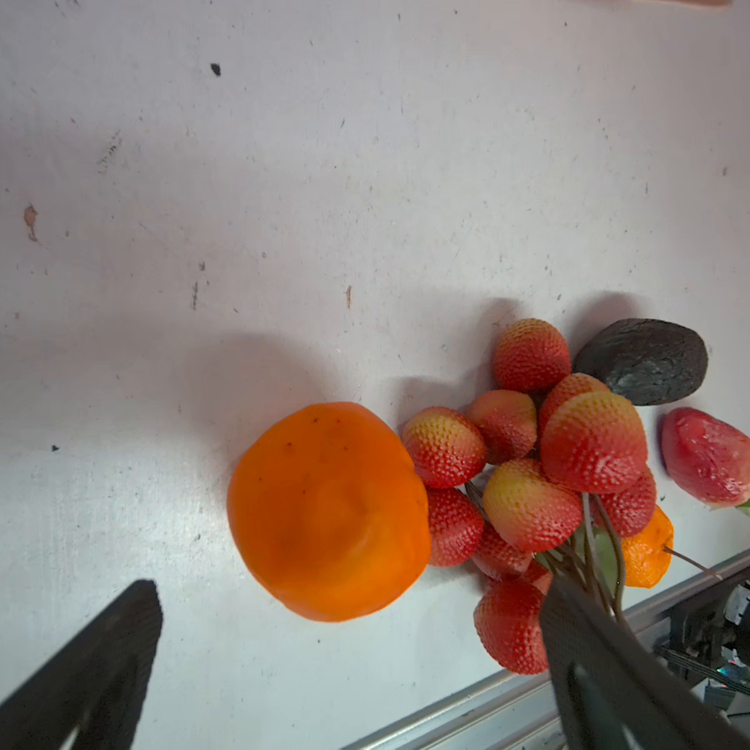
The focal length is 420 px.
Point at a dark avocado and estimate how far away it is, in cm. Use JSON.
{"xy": [647, 357], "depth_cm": 24.0}
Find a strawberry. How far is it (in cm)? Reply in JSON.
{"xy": [442, 439], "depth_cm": 19.0}
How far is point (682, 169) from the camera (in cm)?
31.2
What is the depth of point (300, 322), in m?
0.19
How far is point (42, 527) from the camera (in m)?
0.15
